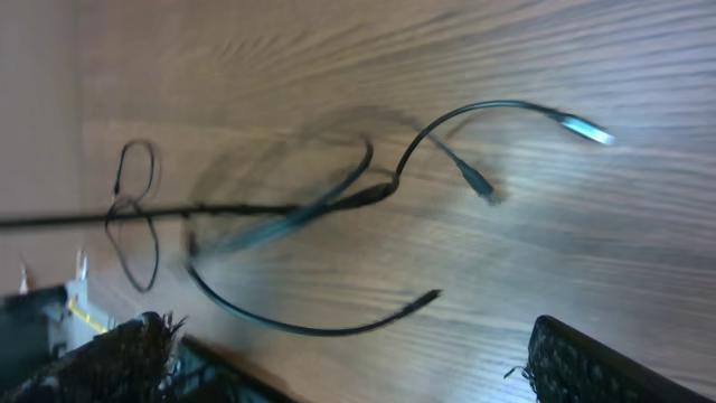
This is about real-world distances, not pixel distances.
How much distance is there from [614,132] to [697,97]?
5.1cm

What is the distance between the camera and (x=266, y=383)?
52.9 cm

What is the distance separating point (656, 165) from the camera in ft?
0.884

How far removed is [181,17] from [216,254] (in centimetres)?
38.3

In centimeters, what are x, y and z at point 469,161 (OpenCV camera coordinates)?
(10.9, -3.6, 34.5)

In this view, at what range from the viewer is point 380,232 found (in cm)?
40.4

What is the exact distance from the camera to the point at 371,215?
1.342ft

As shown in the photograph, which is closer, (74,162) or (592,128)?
(592,128)

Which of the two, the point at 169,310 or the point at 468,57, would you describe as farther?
the point at 169,310

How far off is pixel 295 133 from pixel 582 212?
324 millimetres

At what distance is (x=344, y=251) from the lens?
0.435 m

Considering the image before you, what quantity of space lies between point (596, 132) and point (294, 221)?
340mm

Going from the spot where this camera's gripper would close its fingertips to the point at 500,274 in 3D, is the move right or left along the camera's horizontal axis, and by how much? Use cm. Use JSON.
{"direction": "right", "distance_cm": 13.6}

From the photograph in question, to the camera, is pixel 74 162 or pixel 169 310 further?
pixel 74 162

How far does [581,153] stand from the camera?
0.295 metres

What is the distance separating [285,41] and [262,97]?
0.260 ft

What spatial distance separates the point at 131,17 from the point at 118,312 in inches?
23.65

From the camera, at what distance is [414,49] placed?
0.367m

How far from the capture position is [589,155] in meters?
0.292

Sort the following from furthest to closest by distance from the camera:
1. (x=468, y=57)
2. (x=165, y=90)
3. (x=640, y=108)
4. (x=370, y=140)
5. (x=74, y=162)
(x=74, y=162) > (x=165, y=90) > (x=370, y=140) > (x=468, y=57) > (x=640, y=108)

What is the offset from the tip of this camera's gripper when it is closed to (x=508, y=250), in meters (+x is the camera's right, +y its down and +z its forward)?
(0.141, 0.011, 0.237)

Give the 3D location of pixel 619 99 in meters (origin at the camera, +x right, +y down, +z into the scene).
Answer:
(0.205, -0.078, 0.279)

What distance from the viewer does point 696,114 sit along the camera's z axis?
0.255 m

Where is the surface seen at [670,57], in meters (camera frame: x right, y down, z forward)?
(0.229, -0.103, 0.261)

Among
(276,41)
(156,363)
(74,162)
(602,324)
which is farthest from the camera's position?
(74,162)

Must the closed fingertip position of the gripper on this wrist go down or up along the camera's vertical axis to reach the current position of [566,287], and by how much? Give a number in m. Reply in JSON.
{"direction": "down", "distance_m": 0.040}

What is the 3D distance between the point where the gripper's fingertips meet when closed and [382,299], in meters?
0.326
